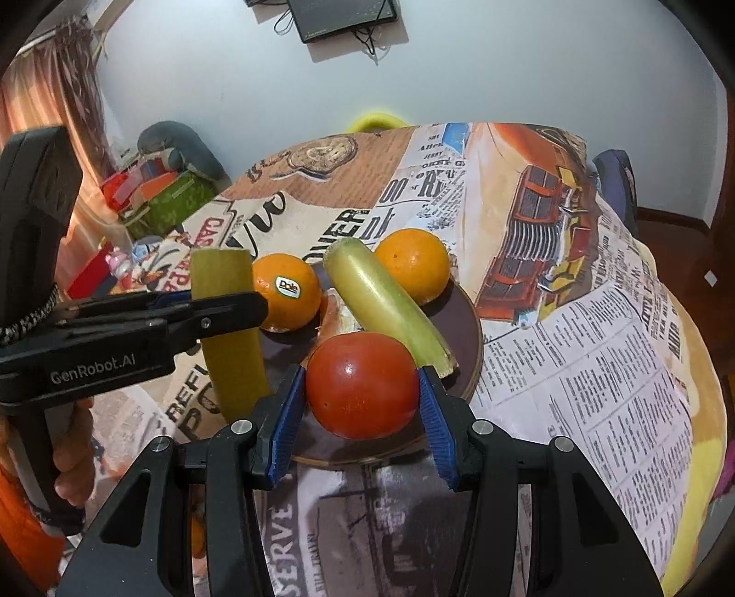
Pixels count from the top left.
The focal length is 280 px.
Report the depth difference of the surface at [328, 103] with respect to the surface at [205, 393]. (in cm) Return JSON. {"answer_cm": 80.1}
I want the one farther from the camera, the surface at [328, 380] or the surface at [281, 171]. Return JSON. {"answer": "surface at [281, 171]"}
Can you tell how far the surface at [501, 368] is from the camera? (in cm) Return JSON. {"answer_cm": 16.8}
Can you tell if the surface at [521, 284] is more than 10 centimeters away from the camera? Return JSON. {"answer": true}
